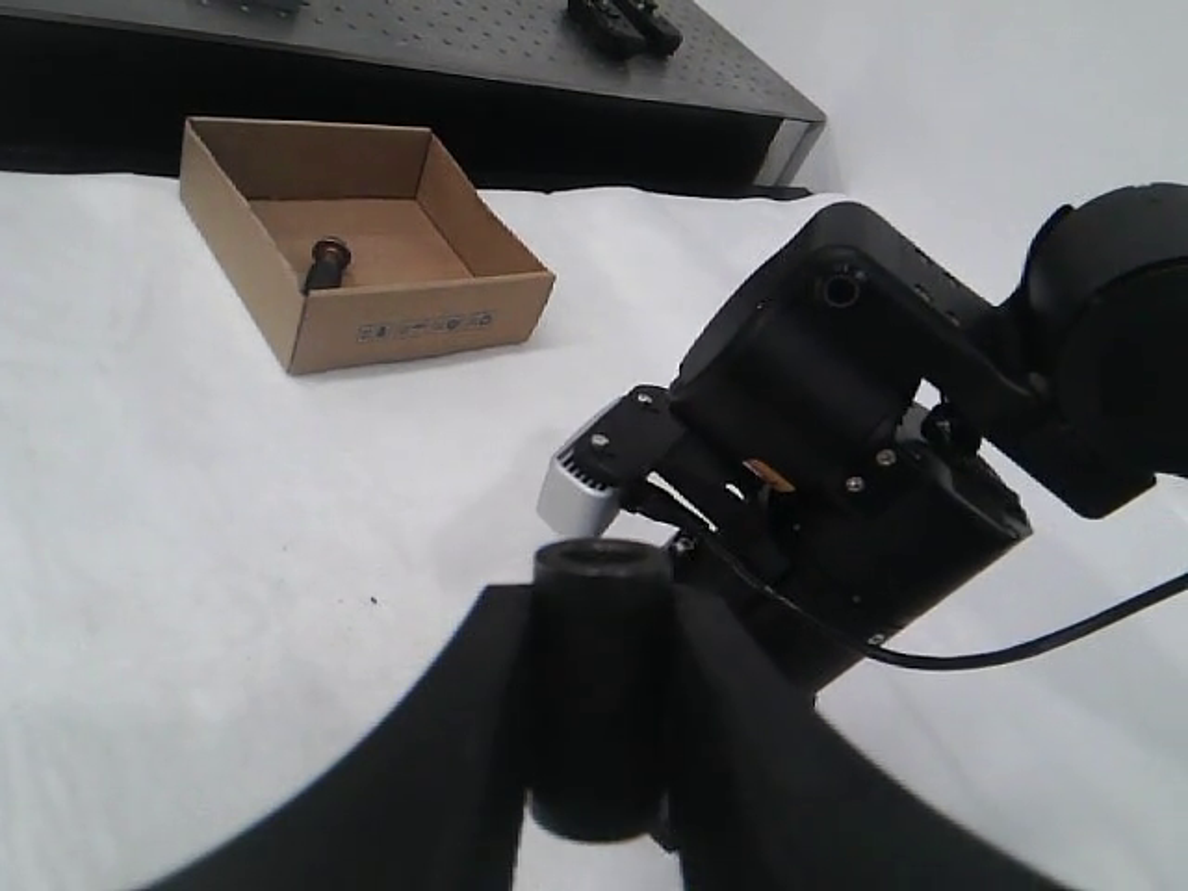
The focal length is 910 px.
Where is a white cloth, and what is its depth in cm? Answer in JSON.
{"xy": [245, 548], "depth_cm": 36.3}
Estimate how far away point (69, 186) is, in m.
0.477
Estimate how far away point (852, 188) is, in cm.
90.6
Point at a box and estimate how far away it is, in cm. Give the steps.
Pixel: (414, 305)
Endpoints: (210, 245), (524, 245)
Span in the image = 524 - 210 = 314 px
Physical span ~ 16.6 cm
Depth = focal length * physical span / span in the image = 910 * 16.6 / 314 = 48.1 cm
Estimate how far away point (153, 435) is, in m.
0.385
